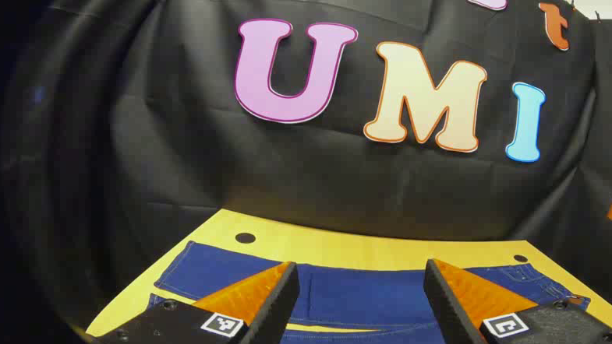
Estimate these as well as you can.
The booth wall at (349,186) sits 71cm from the camera.
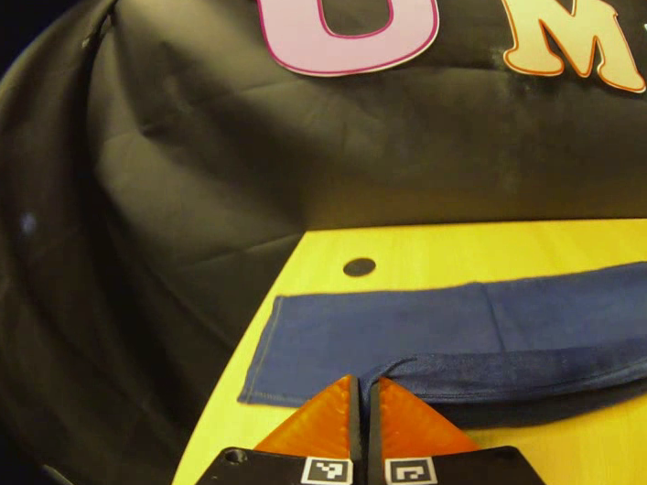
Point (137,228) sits 69cm from the camera.
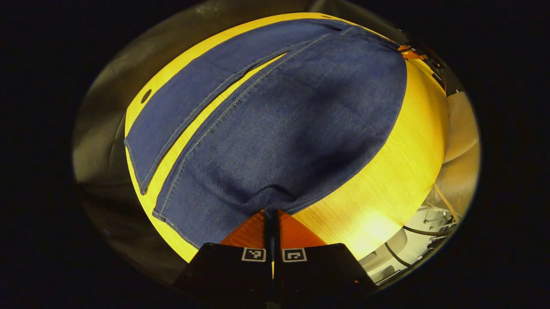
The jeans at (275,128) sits 13cm from the camera.
